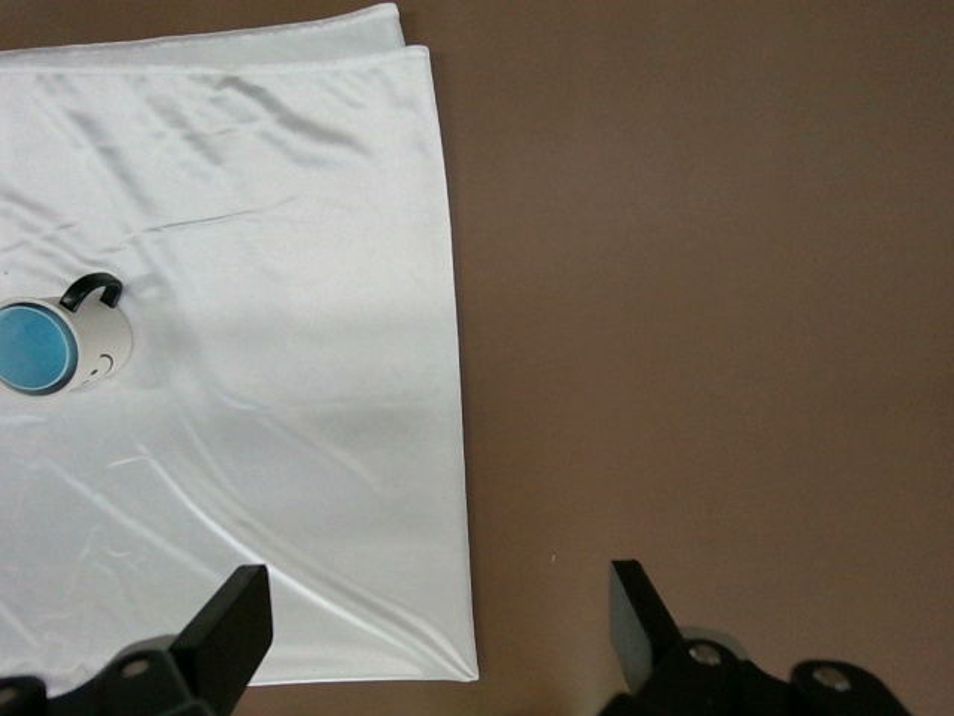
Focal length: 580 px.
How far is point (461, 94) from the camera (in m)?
0.547
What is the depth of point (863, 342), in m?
0.584
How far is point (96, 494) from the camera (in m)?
0.635
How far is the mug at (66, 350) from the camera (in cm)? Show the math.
True size ≈ 8.2 cm
Opposite edges: (50, 299), (77, 386)
Apparent size = √((77 - 50)² + (386 - 299)²) = 91 px
Depth = focal length · true size / apparent size = 580 · 8.2 / 91 = 52.3 cm
